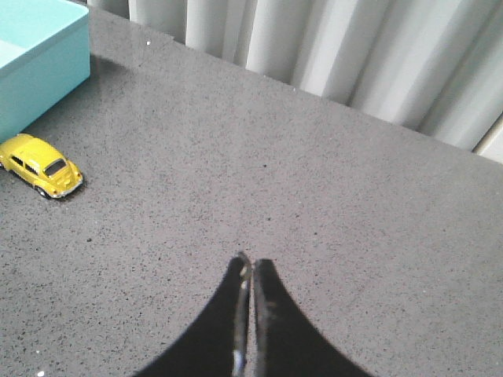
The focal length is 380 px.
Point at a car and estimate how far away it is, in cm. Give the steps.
Location: (41, 165)
Endpoints: (28, 183), (53, 147)
Span in the image = sqrt((53 - 28)**2 + (183 - 147)**2) = 44 px
True span ~ 4.8 cm
Depth = focal length * true span / span in the image = 380 * 4.8 / 44 = 41.5 cm
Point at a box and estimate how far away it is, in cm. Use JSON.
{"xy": [39, 58], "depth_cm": 46.9}
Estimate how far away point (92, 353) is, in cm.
33.9
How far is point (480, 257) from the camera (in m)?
0.484
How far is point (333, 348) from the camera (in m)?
0.068
